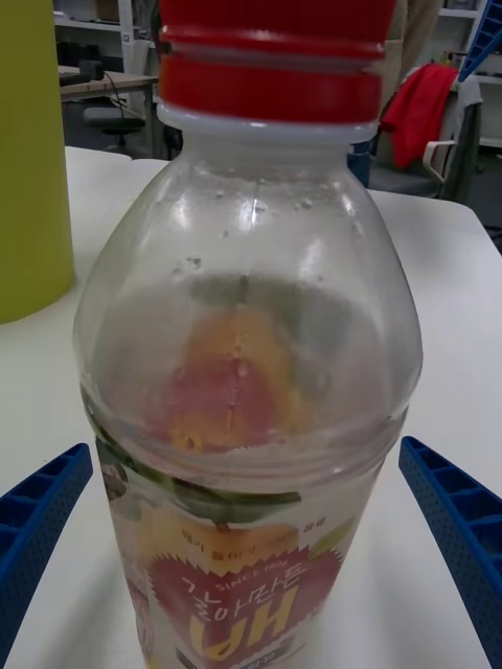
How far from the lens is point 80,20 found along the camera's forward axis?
11.007 ft

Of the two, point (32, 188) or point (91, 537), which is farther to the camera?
point (32, 188)

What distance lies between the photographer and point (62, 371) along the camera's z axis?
0.287 metres

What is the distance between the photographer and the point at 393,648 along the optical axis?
0.548 feet

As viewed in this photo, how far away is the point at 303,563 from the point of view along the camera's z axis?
0.288ft

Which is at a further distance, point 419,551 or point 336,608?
point 419,551

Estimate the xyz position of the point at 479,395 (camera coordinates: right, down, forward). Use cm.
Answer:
(16.6, 4.3, 29.5)

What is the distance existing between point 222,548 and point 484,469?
0.224 m

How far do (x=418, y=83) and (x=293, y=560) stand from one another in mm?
2662

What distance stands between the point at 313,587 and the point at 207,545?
0.043 m

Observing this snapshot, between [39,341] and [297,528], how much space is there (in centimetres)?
29.1

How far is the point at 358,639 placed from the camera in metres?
0.169

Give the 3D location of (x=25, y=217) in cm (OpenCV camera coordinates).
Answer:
(-16.3, -8.7, 29.7)

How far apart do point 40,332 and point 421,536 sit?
29.5cm

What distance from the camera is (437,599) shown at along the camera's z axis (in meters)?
0.183

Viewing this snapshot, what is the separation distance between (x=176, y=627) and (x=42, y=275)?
0.299 meters

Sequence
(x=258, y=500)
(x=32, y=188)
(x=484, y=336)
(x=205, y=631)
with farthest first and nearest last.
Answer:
(x=484, y=336), (x=32, y=188), (x=205, y=631), (x=258, y=500)

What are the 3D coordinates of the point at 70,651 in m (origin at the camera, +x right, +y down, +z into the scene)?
(-0.070, 0.123, 0.159)

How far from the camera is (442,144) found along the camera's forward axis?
7.040 ft

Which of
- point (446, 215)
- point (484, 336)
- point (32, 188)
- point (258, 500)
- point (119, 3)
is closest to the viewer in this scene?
point (258, 500)

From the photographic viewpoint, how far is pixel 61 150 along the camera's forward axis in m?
0.314

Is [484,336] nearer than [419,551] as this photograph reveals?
No

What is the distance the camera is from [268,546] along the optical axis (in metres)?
0.077
